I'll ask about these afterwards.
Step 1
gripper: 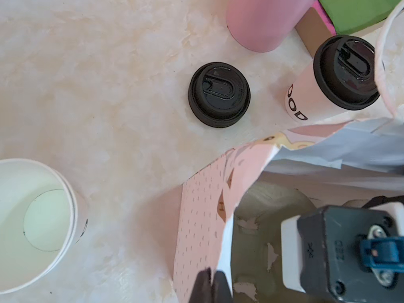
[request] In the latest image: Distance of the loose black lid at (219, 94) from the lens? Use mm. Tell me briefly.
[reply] Roughly 365 mm.
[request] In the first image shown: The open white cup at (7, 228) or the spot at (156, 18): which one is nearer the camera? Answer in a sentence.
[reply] It looks like the open white cup at (7, 228) is nearer.
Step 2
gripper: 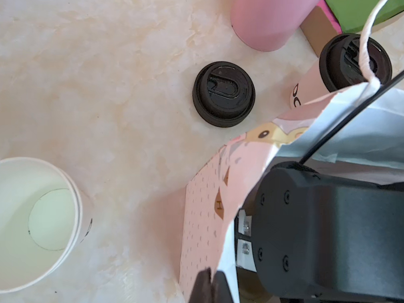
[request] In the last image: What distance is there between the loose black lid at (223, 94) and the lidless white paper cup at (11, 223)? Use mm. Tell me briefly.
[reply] Estimated: 269 mm.
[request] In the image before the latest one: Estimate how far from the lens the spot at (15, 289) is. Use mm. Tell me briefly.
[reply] 200 mm from the camera.
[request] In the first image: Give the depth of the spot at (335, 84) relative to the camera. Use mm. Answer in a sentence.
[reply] The camera is 295 mm from the spot at (335, 84).
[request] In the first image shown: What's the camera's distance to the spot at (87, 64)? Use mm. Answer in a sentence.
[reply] It's roughly 366 mm from the lens.
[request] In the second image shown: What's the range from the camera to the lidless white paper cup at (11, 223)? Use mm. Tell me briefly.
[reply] Estimated at 269 mm.
